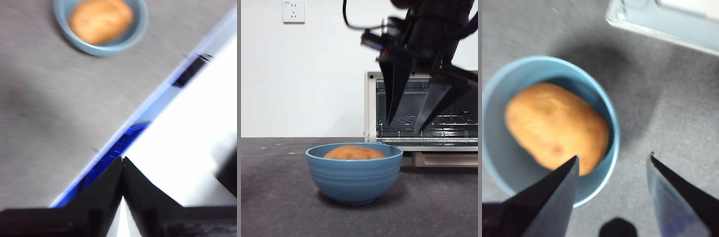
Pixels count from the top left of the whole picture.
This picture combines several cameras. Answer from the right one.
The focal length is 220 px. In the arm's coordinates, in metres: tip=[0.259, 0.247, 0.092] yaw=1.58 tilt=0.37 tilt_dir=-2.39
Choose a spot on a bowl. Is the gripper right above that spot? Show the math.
Bowl: at (495, 98)
Going straight down, the gripper lands at: (636, 137)
Offset right in the image ≈ -0.110 m
Offset up in the image ≈ 0.034 m
Image right, in the arm's axes = (cos(yaw), sin(yaw)) = (cos(1.58), sin(1.58)) = (-0.009, 1.000)
Image up, in the arm's axes = (-sin(yaw), cos(yaw)) = (-1.000, -0.009)
Move = offset right × image right + offset up × image up = -0.110 × (-0.009, 1.000) + 0.034 × (-1.000, -0.009) = (-0.033, -0.110) m
Target = tip + move = (0.259, 0.247) + (-0.033, -0.110) = (0.226, 0.137) m
Length of the move = √((-0.033)² + (-0.110)²) = 0.115 m
Lined up (within 0.02 m)? 0.115 ≥ 0.02, so no
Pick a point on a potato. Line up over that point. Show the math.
Potato: at (556, 129)
Going straight down, the gripper lands at: (636, 137)
Offset right in the image ≈ -0.051 m
Offset up in the image ≈ 0.013 m
Image right, in the arm's axes = (cos(yaw), sin(yaw)) = (cos(1.58), sin(1.58)) = (-0.009, 1.000)
Image up, in the arm's axes = (-sin(yaw), cos(yaw)) = (-1.000, -0.009)
Move = offset right × image right + offset up × image up = -0.051 × (-0.009, 1.000) + 0.013 × (-1.000, -0.009) = (-0.013, -0.051) m
Target = tip + move = (0.259, 0.247) + (-0.013, -0.051) = (0.246, 0.196) m
Length of the move = √((-0.013)² + (-0.051)²) = 0.053 m
Lined up already (within 0.02 m)? 0.053 ≥ 0.02, so no
